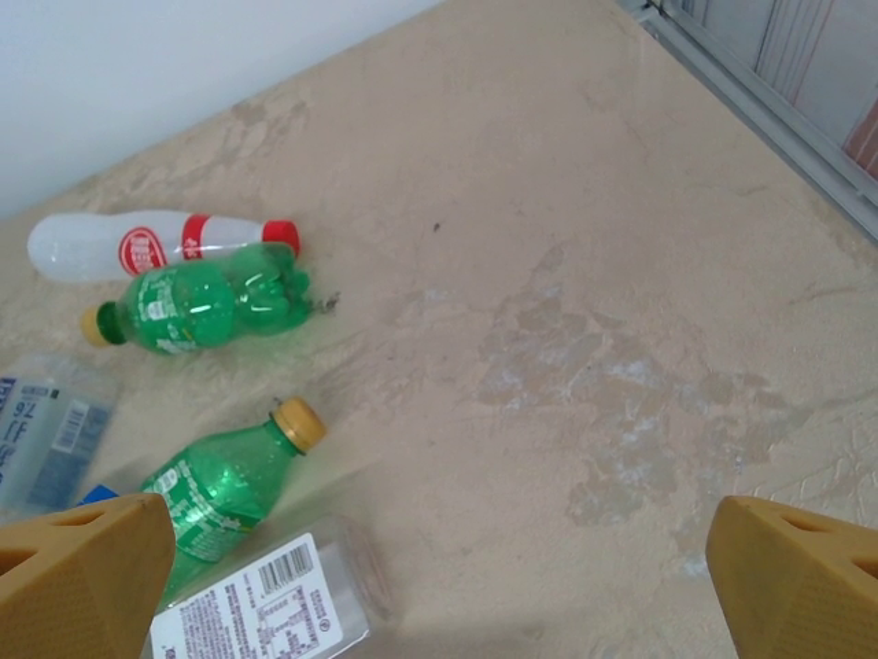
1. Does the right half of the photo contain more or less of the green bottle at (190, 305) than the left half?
less
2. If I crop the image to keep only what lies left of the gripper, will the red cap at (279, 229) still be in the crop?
yes
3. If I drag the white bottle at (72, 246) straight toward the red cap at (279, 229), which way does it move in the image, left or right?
right
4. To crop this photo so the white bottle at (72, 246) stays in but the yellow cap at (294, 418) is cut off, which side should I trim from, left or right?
right
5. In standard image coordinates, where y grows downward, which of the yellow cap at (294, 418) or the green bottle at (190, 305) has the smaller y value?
the green bottle
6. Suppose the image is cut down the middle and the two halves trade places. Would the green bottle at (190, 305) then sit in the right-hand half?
yes
